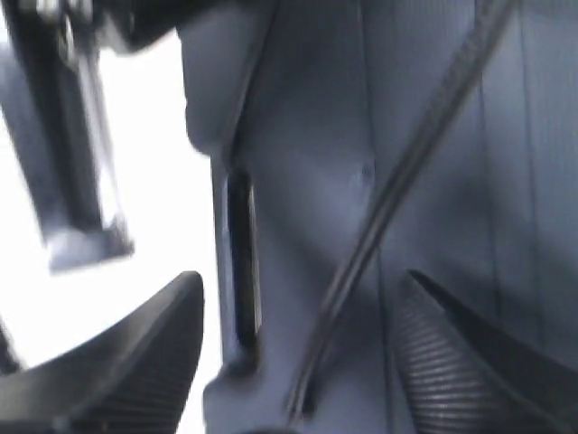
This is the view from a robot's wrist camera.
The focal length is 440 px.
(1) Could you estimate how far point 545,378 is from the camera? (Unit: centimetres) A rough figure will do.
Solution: 7 centimetres
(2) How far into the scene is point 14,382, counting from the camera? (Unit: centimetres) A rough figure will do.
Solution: 6 centimetres
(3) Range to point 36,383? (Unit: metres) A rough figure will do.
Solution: 0.06 metres
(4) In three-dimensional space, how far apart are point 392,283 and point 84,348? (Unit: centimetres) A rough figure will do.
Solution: 9 centimetres
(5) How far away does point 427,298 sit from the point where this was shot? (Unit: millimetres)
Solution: 101 millimetres
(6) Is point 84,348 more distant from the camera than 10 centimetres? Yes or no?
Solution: no
